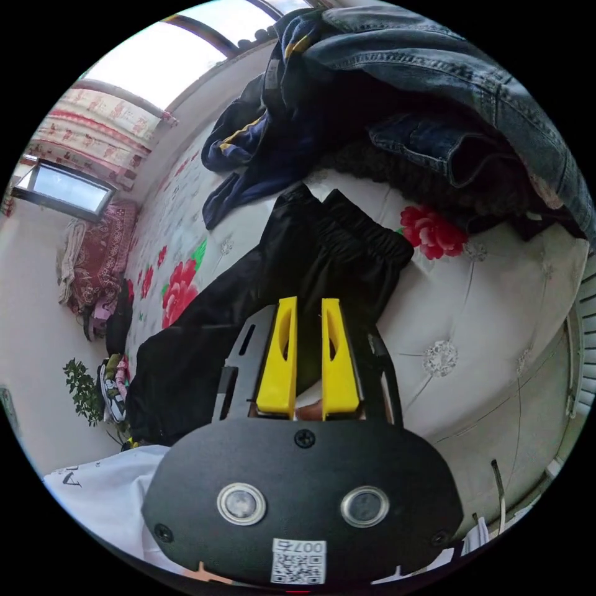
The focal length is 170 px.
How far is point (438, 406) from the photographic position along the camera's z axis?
0.396 ft

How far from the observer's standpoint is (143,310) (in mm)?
529

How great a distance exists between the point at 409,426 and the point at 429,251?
185 mm

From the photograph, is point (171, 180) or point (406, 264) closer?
point (406, 264)

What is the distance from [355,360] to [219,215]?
38.1 centimetres

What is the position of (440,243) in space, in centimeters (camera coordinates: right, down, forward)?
(15.6, -6.7, 14.9)

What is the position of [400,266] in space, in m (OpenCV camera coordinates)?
(0.104, -0.040, 0.159)

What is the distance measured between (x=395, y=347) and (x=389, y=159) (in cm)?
21.1

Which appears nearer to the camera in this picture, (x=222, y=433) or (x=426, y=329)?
(x=222, y=433)

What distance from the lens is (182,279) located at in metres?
0.37

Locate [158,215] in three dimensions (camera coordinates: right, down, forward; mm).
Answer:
(-792, -501, 707)

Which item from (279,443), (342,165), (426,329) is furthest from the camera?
(342,165)

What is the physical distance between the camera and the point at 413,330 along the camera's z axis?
5.88 inches

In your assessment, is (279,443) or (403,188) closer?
(279,443)

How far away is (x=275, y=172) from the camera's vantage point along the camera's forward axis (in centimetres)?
24.8

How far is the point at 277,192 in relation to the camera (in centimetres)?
26.4

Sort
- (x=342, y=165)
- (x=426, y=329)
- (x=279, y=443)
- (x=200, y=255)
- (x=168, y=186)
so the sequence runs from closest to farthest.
(x=279, y=443) < (x=426, y=329) < (x=342, y=165) < (x=200, y=255) < (x=168, y=186)

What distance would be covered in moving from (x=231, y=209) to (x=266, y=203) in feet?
0.32

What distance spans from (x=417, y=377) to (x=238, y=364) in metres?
0.16

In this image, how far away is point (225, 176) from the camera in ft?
1.24

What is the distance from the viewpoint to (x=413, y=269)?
159 millimetres

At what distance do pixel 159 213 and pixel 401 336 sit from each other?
1165 millimetres

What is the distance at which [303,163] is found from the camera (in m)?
0.23
